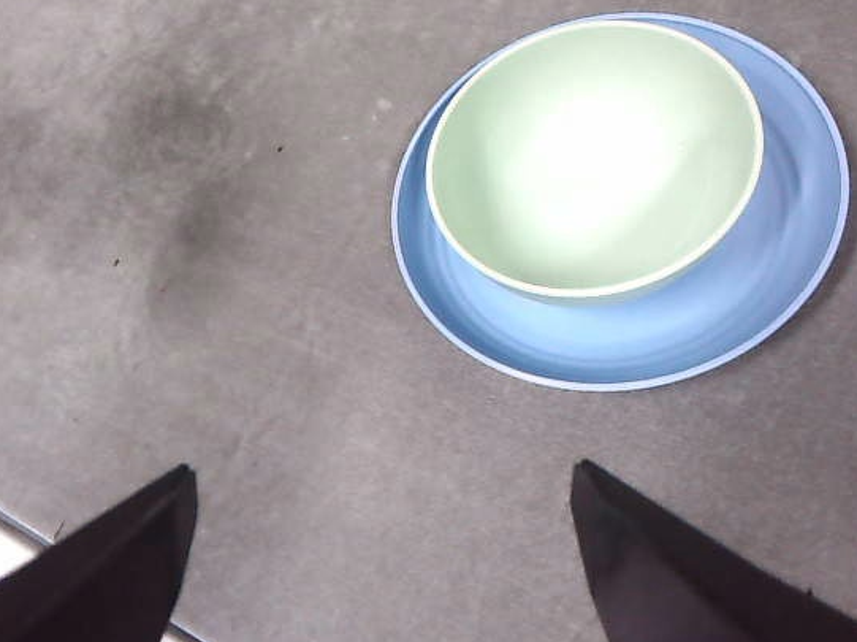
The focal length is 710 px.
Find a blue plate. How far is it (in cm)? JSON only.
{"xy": [678, 332], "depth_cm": 31.5}
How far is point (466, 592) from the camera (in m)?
0.305
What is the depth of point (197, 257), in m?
0.423
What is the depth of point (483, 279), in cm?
35.8
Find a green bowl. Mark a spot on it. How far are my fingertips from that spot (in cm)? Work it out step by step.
Where the fingertips would meet: at (389, 486), depth ≈ 12.3 cm
Green bowl: at (594, 159), depth ≈ 36.3 cm
Ahead = object depth - fingertip depth = 36.3 - 12.3 = 24.0 cm
Right of the fingertips ≈ 10.6 cm
Down from the fingertips ≈ -10.9 cm
Distance = √(ahead² + right² + down²) = √(24.0² + 10.6² + (-10.9)²) = 28.4 cm
